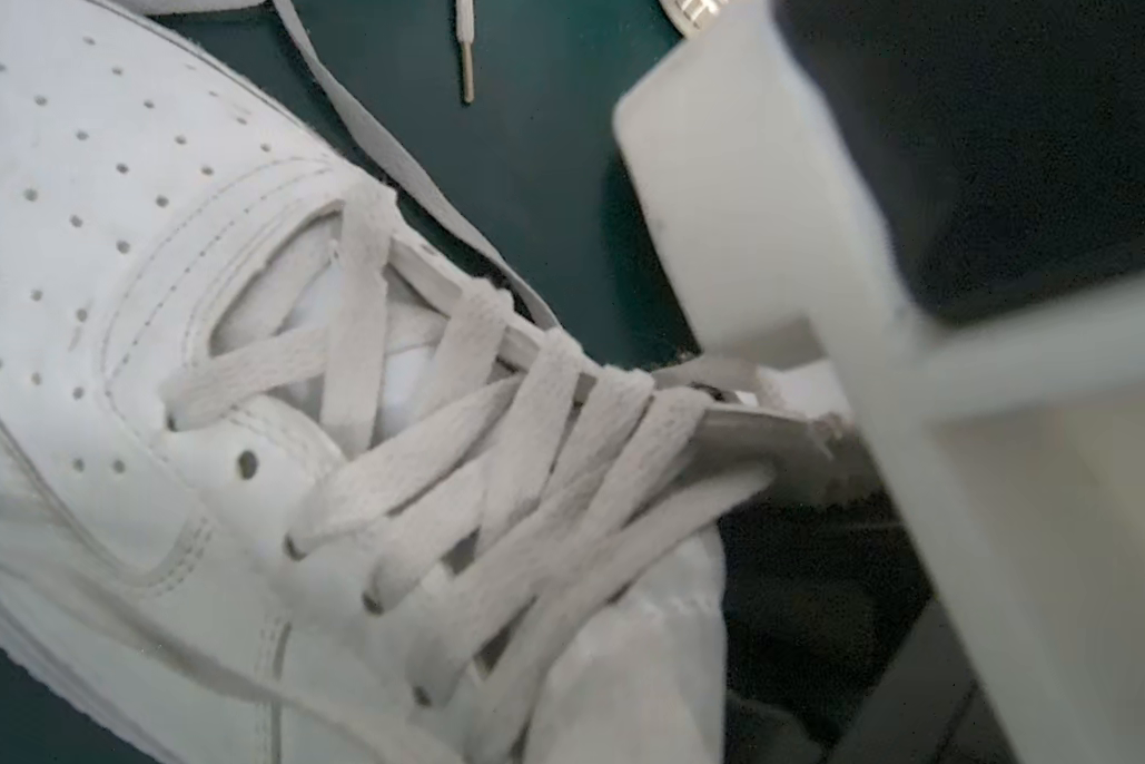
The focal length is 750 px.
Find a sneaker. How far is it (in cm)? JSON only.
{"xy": [302, 505], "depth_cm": 9.7}
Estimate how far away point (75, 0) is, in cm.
12.8
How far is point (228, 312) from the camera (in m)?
0.108
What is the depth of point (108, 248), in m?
0.108
